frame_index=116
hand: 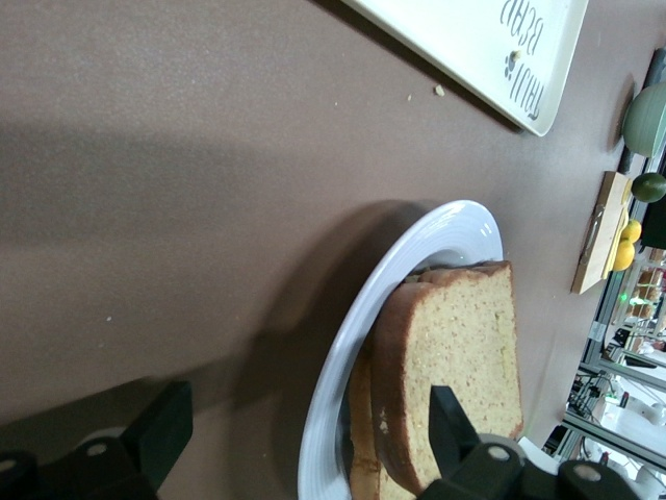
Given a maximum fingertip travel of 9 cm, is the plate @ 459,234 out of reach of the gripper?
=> Yes.
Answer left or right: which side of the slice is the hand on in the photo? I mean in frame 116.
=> Left.
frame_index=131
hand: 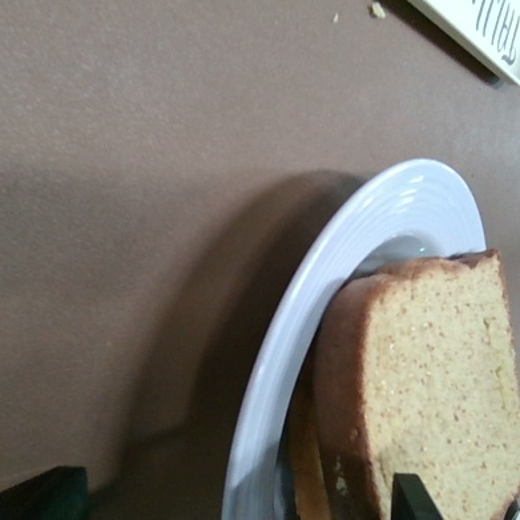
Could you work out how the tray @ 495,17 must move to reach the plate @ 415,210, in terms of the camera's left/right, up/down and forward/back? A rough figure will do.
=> 8 cm left / 14 cm down / 10 cm back.
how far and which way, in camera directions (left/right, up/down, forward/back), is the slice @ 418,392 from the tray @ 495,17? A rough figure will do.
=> 8 cm left / 21 cm down / 12 cm back.
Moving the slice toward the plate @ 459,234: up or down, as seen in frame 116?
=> Up.
